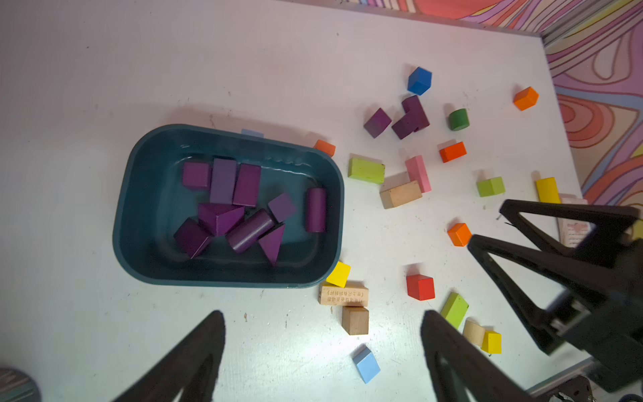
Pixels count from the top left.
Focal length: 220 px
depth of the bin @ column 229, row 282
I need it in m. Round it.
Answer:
0.24 m
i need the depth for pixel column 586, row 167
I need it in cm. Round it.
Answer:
54 cm
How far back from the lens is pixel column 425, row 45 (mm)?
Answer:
467 mm
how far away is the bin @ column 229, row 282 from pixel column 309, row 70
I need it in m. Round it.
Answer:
0.33 m
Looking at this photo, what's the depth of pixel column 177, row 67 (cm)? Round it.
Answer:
32 cm
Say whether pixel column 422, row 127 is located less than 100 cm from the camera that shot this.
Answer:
yes
